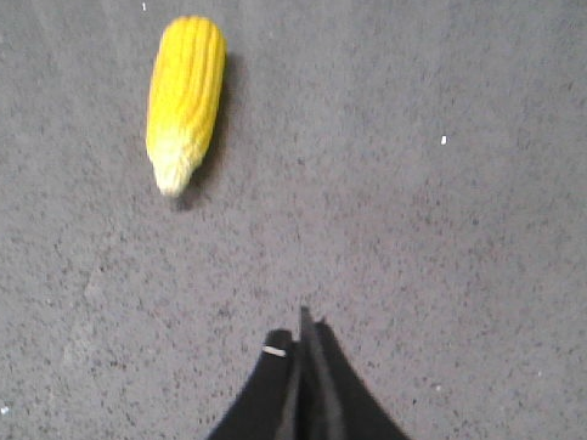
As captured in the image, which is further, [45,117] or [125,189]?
[45,117]

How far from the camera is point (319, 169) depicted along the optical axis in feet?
1.354

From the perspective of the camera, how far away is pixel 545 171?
40.5cm

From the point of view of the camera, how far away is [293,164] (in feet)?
1.367

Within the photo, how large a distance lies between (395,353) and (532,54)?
0.308 m

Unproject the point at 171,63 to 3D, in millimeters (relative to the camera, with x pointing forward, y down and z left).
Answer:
(425, -111, 87)

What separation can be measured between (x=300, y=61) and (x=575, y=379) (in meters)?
0.316

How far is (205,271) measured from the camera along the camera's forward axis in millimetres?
359

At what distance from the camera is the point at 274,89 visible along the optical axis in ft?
1.553

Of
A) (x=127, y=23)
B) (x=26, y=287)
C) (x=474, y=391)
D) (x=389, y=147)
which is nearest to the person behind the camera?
(x=474, y=391)

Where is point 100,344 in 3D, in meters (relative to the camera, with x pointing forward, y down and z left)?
(0.329, 0.068, 0.105)

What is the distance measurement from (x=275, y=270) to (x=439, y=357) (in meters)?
0.105

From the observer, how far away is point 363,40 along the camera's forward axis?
516 mm

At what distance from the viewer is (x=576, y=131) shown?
1.415 feet

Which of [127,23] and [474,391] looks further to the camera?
[127,23]

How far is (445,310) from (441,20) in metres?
0.306

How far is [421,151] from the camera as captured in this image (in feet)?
1.384

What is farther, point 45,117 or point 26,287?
point 45,117

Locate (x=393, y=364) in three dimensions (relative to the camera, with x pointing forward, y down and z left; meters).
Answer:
(0.317, 0.076, -0.052)

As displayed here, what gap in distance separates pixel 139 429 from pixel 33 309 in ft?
0.330

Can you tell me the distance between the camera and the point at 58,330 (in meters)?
0.335

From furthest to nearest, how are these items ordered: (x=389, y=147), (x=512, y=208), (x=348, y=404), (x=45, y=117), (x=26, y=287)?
1. (x=45, y=117)
2. (x=389, y=147)
3. (x=512, y=208)
4. (x=26, y=287)
5. (x=348, y=404)

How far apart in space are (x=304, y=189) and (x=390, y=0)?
0.842 feet
